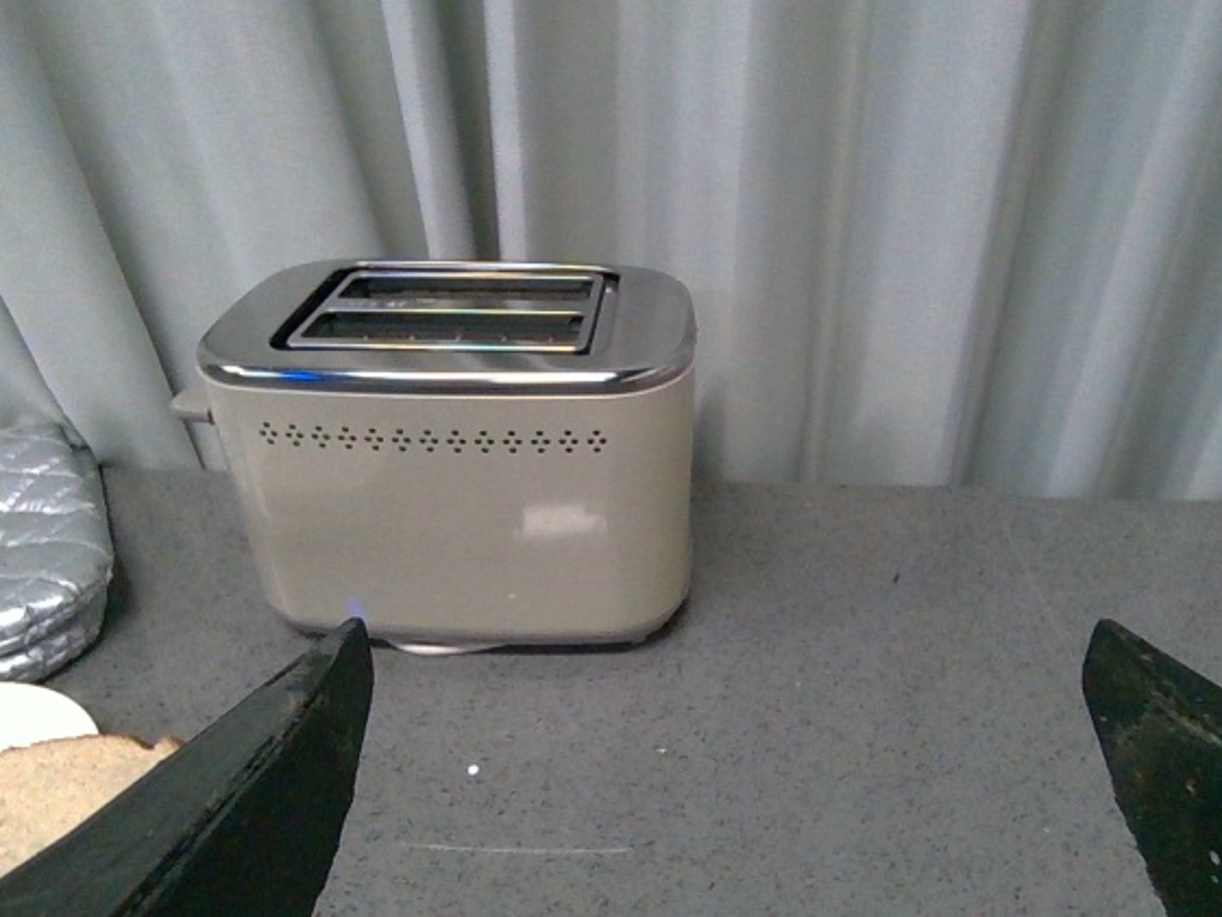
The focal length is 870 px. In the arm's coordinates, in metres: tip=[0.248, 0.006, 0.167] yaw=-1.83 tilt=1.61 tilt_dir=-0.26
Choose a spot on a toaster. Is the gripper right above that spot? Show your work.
Toaster: at (456, 438)
Spot straight below the gripper: below the image
Offset right in the image: about -0.101 m
Offset up in the image: about 0.292 m
Image right, in the arm's axes = (cos(yaw), sin(yaw)) = (cos(-1.83), sin(-1.83)) = (-0.256, -0.967)
Image up, in the arm's axes = (-sin(yaw), cos(yaw)) = (0.967, -0.256)
Move = offset right * image right + offset up * image up = -0.101 * (-0.256, -0.967) + 0.292 * (0.967, -0.256) = (0.308, 0.023) m
New position = tip + move = (0.248, 0.006) + (0.308, 0.023) = (0.556, 0.029) m
Distance to move = sqrt(0.308^2 + 0.023^2) = 0.309 m
Lined up (within 0.02 m)? 0.309 >= 0.02, so no
